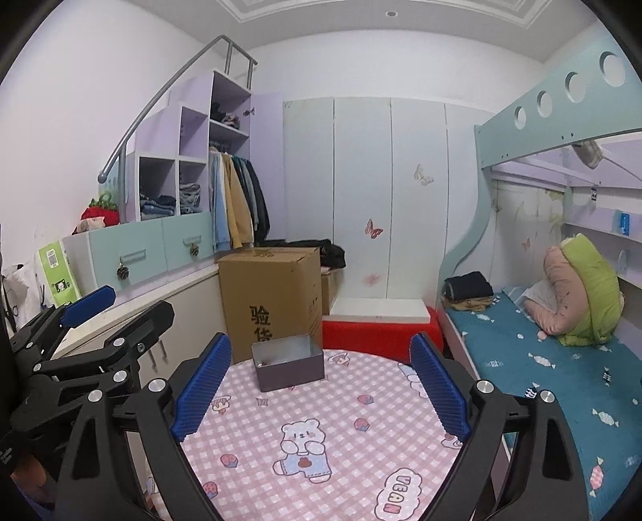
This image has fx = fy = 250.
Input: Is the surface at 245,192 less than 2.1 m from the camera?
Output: yes
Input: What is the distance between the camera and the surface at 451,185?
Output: 1.49 m
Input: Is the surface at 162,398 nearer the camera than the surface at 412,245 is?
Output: yes
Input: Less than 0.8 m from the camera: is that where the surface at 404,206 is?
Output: no
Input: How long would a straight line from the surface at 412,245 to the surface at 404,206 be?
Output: 0.28 m
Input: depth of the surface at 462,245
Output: 1.56 m
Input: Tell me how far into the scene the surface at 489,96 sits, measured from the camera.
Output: 1.23 m
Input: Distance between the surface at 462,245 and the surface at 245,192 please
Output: 1.51 m
